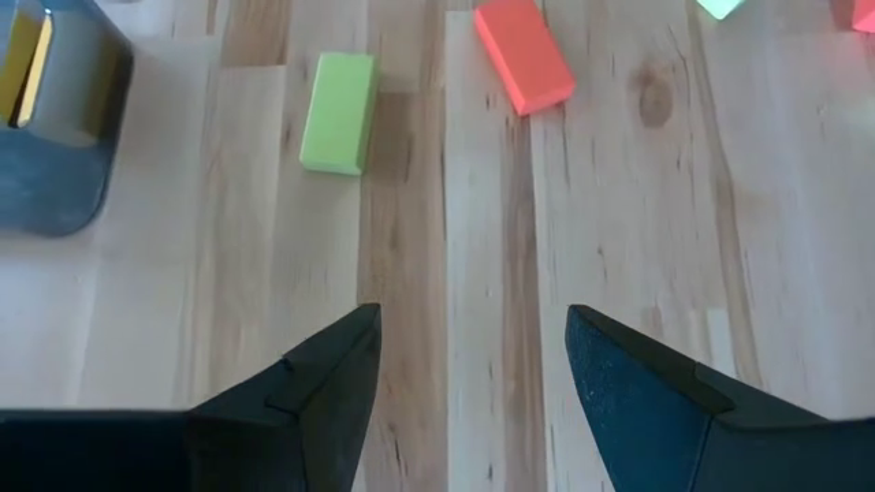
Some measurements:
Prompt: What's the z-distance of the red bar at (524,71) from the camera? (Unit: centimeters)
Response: About 22.0 cm.

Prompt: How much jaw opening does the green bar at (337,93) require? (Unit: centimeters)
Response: About 3.1 cm.

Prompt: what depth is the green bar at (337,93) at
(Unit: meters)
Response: About 0.222 m.

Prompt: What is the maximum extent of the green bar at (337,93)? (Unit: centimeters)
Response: About 6.3 cm.

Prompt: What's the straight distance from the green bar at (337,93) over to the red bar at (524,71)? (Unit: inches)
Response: About 3.7 in.

